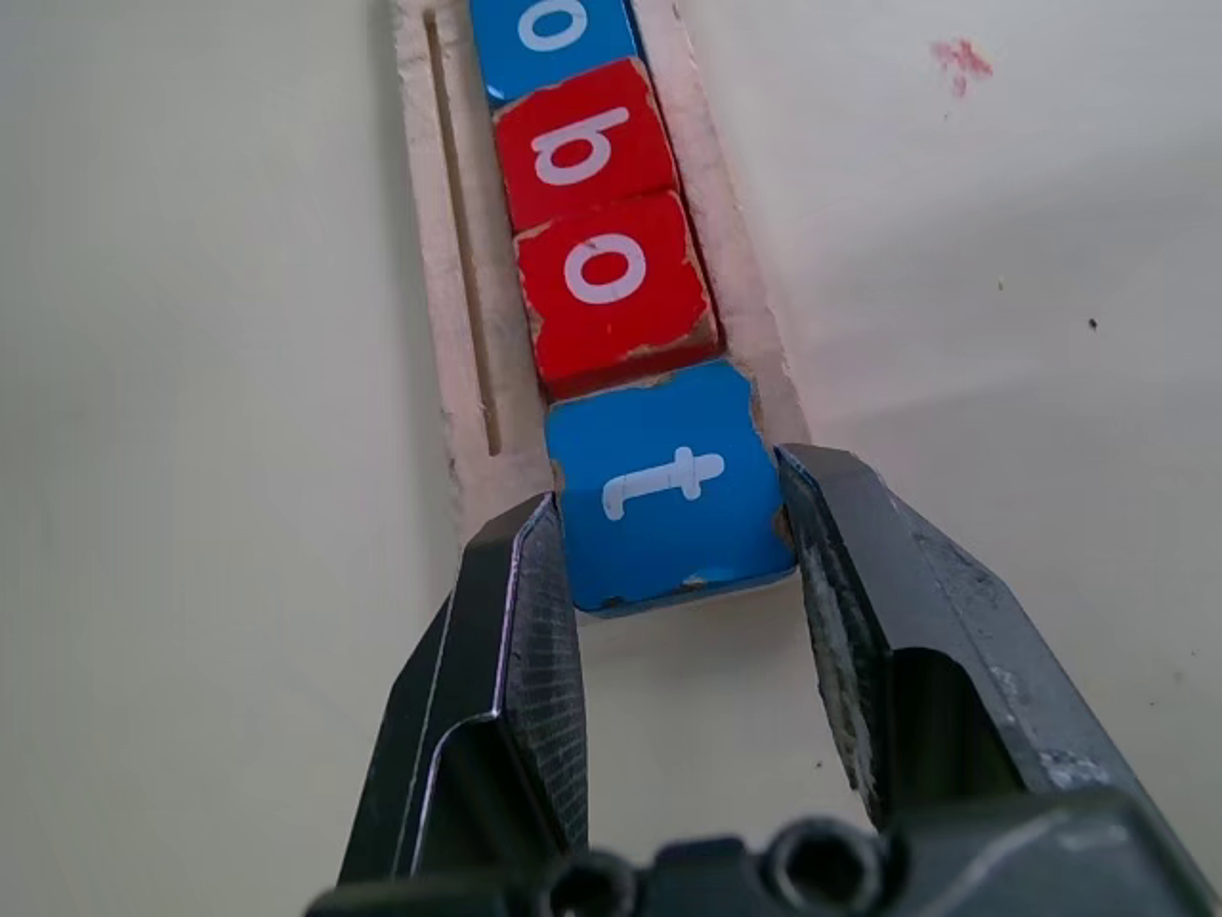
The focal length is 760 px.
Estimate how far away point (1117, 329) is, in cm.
12.2
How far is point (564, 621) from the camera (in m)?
0.092
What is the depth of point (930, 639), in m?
0.061
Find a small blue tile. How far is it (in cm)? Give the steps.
Pixel: (669, 486)
Edge pixels: (640, 386), (688, 593)
Span in pixels = sqrt((688 - 640)**2 + (593 - 386)**2) = 212 px
Physical span ~ 3.0 cm
Distance = focal length * physical span / span in pixels = 760 * 3.0 / 212 = 10.8 cm
